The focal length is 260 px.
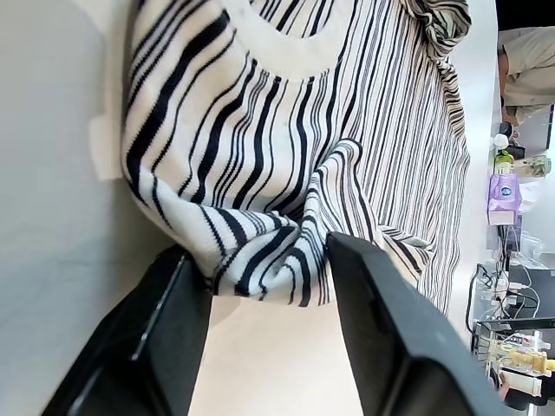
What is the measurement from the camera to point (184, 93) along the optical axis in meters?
0.074

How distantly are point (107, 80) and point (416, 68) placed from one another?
0.254m

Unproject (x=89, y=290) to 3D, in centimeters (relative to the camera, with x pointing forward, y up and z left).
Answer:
(7.4, -1.9, 5.2)

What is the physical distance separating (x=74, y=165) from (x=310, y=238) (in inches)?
2.86

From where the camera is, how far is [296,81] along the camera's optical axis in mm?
113

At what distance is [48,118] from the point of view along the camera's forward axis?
63 mm

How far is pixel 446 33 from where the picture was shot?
23.9 cm

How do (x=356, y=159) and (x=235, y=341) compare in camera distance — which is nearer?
(x=235, y=341)

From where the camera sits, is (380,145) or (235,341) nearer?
(235,341)

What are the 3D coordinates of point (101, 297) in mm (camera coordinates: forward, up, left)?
(75, -21, 50)

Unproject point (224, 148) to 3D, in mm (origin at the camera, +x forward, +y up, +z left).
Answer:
(86, 25, 17)

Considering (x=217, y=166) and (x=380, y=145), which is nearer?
(x=217, y=166)

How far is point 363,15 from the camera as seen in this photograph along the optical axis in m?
0.157

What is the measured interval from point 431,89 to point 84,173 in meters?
0.312

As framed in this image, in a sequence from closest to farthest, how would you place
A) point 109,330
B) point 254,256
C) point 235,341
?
point 109,330, point 254,256, point 235,341

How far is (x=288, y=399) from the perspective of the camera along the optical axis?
13.8 cm

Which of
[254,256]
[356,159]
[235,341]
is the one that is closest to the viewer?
[254,256]

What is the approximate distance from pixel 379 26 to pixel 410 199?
0.142m

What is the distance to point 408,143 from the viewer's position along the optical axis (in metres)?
0.236

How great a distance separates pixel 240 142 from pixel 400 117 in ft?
0.584

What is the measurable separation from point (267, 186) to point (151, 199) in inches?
1.77

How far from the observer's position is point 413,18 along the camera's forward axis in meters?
0.219

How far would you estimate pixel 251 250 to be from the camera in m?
0.079
